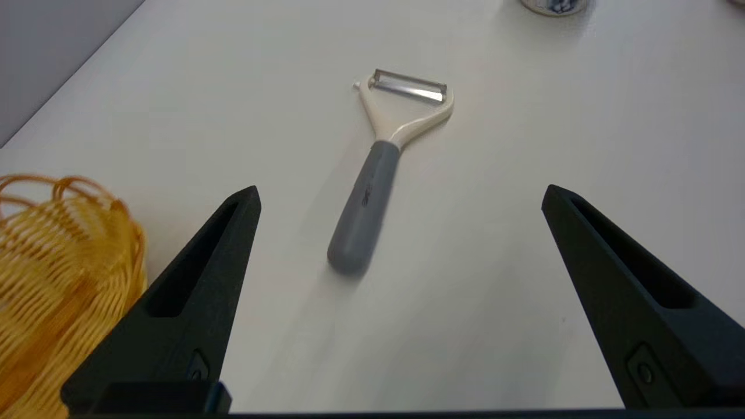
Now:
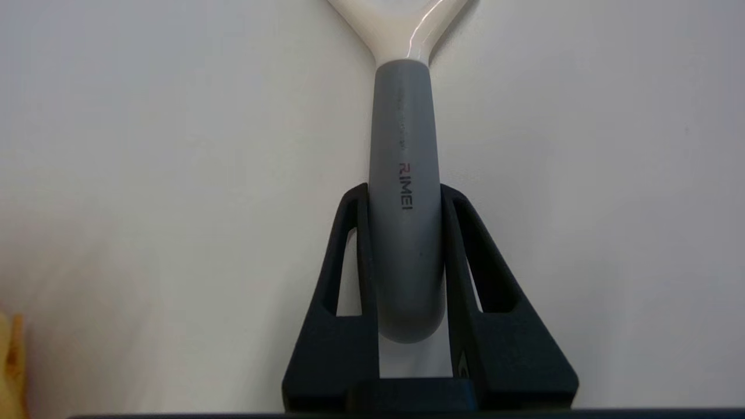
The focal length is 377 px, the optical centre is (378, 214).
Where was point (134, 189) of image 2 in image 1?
[205, 198]
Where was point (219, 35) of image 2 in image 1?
[261, 123]
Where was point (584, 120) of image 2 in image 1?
[456, 176]
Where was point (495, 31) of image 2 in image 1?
[410, 128]
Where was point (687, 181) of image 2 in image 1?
[513, 212]
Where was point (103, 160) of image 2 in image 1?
[191, 183]
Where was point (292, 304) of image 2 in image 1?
[283, 264]
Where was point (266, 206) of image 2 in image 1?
[275, 211]
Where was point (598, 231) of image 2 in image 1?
[460, 236]
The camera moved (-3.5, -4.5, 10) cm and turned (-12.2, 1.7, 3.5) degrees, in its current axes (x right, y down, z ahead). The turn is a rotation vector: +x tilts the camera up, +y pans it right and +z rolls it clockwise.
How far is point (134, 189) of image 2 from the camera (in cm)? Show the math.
In image 1: (205, 198)
Lens distortion: small
With the camera's turn undone = (205, 198) rotated by (12.2, -1.7, -3.5) degrees = (183, 126)
Shift in y = 126 − 189 = -63 px
Pixels from centre = 126 − 214 = -88 px
Depth = (focal length × move down − pixels from centre × move ahead) ÷ shift = (377 × (-4.5) − (-88) × 10) ÷ (-63) = (-1696.5 − (-880)) ÷ (-63) = -816.5 ÷ (-63) = 13.0 cm
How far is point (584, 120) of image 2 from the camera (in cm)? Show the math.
In image 1: (456, 176)
Lens distortion: small
With the camera's turn undone = (456, 176) rotated by (12.2, -1.7, -3.5) degrees = (443, 88)
Shift in x = 443 − 584 = -141 px
Pixels from centre = 443 − 378 = 65 px
Depth = (focal length × move right − pixels from centre × move ahead) ÷ shift = (377 × (-3.5) − 65 × 10) ÷ (-141) = (-1319.5 − 650) ÷ (-141) = -1969.5 ÷ (-141) = 14.0 cm
